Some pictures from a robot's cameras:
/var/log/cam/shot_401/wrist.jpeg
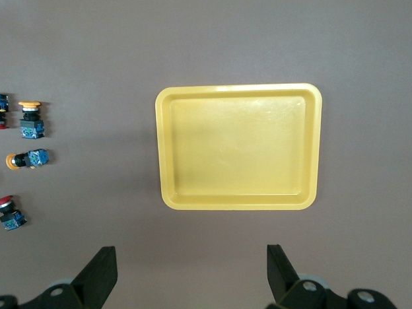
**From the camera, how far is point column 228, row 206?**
Around 55.7 cm.

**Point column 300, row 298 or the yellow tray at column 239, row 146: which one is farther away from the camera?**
The yellow tray at column 239, row 146.

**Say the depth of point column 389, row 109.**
Around 50.9 cm.

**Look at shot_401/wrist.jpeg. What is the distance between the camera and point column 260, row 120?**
Around 53.8 cm.

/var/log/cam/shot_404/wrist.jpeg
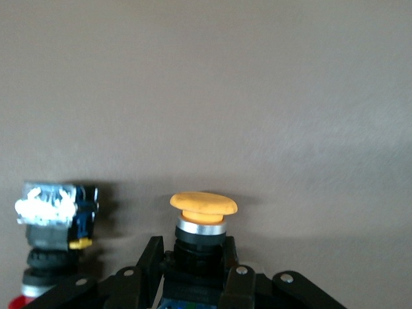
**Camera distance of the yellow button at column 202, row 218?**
Around 13.9 cm.

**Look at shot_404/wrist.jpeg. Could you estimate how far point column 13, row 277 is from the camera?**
Around 18.0 cm.

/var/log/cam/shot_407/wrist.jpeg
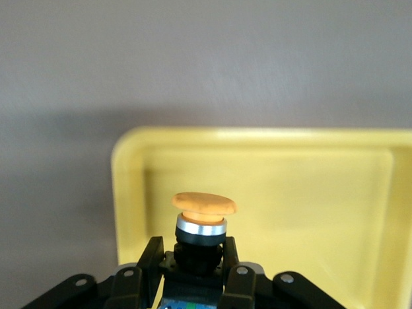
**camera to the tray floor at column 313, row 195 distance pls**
Around 28.9 cm.

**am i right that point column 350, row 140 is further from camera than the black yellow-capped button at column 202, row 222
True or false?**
True.

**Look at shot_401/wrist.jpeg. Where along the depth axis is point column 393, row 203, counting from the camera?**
Around 54.7 cm.

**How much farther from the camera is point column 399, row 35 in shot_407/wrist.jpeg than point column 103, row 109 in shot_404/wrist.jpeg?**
7.4 cm.

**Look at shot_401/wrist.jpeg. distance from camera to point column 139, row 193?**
Around 59.6 cm.

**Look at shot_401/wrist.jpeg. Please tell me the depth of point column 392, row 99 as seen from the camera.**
Around 50.5 cm.

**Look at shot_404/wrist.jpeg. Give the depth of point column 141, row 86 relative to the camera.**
Around 18.3 cm.

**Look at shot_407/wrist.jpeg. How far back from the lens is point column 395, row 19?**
Around 25.5 cm.

